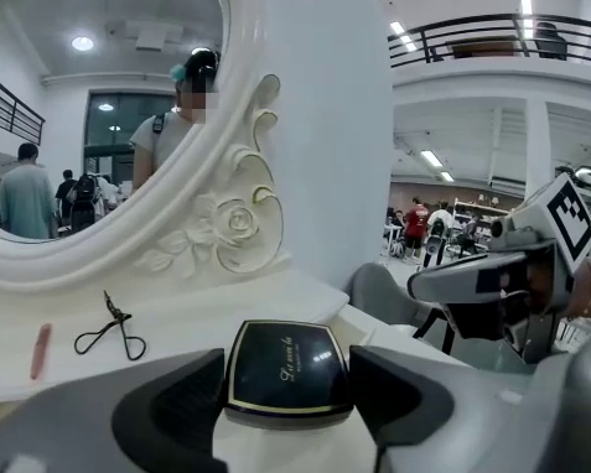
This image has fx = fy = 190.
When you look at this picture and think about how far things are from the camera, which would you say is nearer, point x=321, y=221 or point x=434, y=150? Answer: point x=321, y=221
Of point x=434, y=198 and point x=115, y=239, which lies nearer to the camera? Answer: point x=115, y=239
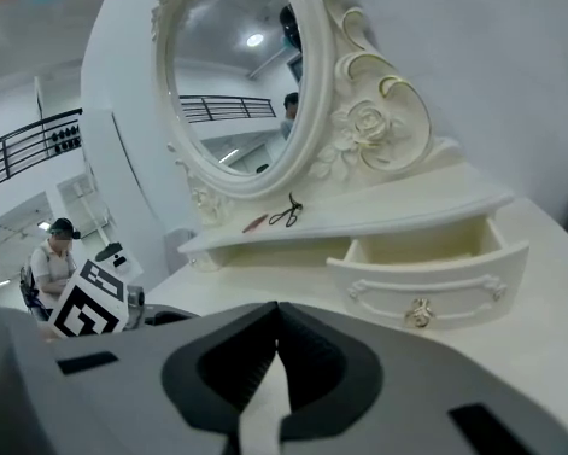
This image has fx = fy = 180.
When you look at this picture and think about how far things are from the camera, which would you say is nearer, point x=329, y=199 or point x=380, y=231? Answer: point x=380, y=231
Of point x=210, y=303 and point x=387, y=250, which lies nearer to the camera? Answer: point x=387, y=250
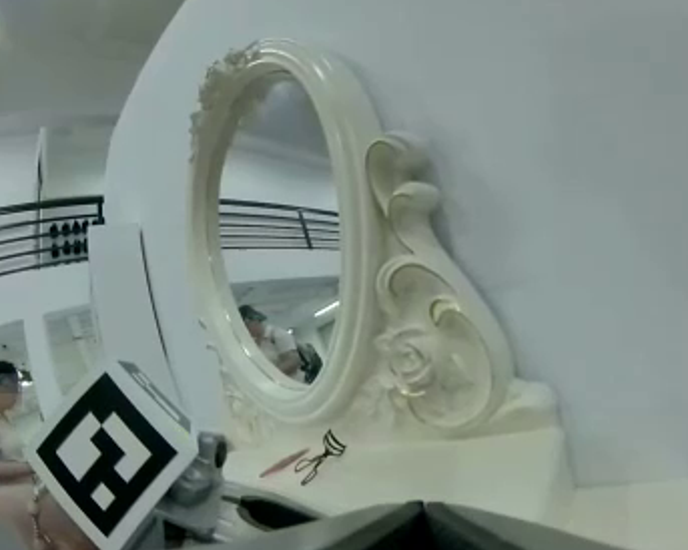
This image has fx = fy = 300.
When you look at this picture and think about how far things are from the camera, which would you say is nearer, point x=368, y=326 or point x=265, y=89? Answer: point x=368, y=326
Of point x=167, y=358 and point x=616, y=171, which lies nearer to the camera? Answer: point x=616, y=171
